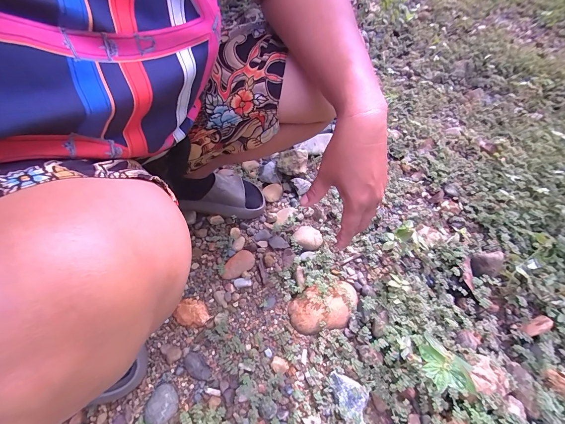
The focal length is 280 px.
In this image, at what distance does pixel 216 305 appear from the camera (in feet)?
1.68

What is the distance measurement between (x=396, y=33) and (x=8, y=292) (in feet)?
4.69

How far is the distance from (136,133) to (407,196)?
0.62m

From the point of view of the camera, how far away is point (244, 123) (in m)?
0.38

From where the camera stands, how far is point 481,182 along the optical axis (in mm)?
661

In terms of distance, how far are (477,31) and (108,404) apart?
1.60 m

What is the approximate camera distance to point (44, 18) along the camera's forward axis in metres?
0.15

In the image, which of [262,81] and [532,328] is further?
[532,328]

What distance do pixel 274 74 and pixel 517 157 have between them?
689 mm

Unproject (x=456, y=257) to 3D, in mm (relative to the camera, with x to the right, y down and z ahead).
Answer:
(340, 90, 542)

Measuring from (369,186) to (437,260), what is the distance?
1.243 feet

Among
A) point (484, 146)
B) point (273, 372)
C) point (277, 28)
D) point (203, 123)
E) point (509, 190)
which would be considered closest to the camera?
point (277, 28)

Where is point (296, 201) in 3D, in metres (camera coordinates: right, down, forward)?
(0.033, -0.026, 0.663)

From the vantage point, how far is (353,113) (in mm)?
259

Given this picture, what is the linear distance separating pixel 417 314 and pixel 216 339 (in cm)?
35.2

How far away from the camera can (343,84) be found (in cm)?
27.1

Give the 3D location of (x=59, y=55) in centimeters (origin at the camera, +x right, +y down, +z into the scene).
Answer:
(-12.6, -8.9, 15.7)

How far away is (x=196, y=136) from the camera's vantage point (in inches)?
15.20

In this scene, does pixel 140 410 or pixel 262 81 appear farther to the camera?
pixel 140 410

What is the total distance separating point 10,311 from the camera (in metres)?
0.11

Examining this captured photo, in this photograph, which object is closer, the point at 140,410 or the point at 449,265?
the point at 140,410

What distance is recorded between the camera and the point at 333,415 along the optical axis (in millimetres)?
415

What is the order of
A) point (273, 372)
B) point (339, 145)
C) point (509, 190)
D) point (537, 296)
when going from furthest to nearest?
point (509, 190) → point (537, 296) → point (273, 372) → point (339, 145)
